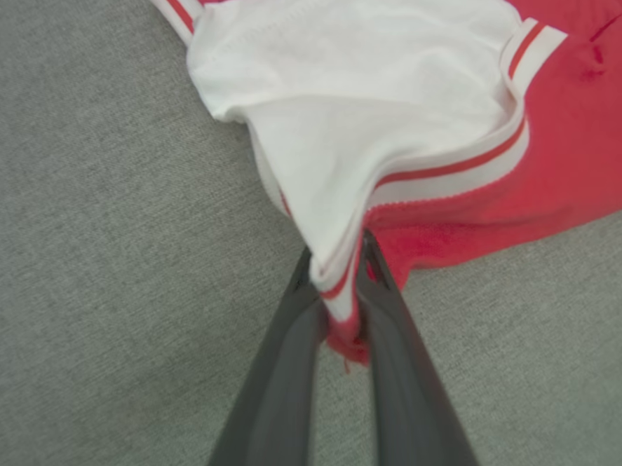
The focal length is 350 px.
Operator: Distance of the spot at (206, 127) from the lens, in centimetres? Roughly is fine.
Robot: roughly 14 cm
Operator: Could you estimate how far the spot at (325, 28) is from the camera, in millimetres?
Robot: roughly 132 mm
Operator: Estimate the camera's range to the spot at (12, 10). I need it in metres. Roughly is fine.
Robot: roughly 0.14 m
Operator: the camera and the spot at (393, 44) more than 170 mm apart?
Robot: no
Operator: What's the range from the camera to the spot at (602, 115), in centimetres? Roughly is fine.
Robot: roughly 14 cm
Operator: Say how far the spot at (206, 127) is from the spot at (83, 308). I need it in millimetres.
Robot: roughly 84 mm
